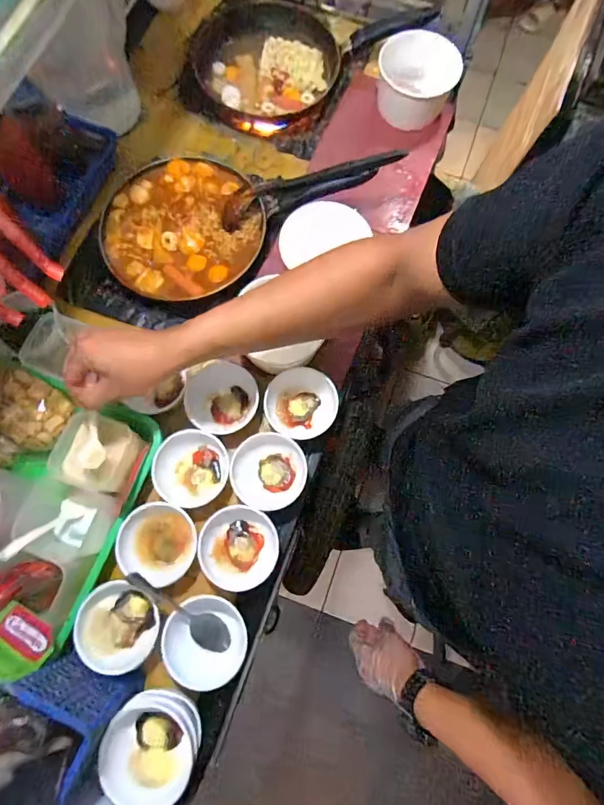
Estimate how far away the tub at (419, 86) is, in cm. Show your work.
Endpoints: (419, 28), (419, 130)
Real size ≈ 16.2 cm
Size in the image = 130 - 28 = 102 px
Focal length ≈ 430 px
Depth = focal length · real size / size in the image = 430 · 16.2 / 102 = 68.3 cm
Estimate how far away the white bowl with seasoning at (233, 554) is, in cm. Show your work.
Endpoints: (237, 504), (237, 593)
Real size ≈ 10.8 cm
Size in the image = 593 - 504 = 89 px
Depth = focal length · real size / size in the image = 430 · 10.8 / 89 = 52.2 cm
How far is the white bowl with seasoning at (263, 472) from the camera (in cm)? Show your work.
Endpoints: (268, 432), (268, 513)
Real size ≈ 10.2 cm
Size in the image = 513 - 432 = 81 px
Depth = focal length · real size / size in the image = 430 · 10.2 / 81 = 54.1 cm
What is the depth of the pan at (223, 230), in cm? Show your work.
Endpoints: (100, 248), (406, 154)
Real size ≈ 45.4 cm
Size in the image = √((406 - 100)² + (248 - 154)²) = 320 px
Depth = focal length · real size / size in the image = 430 · 45.4 / 320 = 61.0 cm
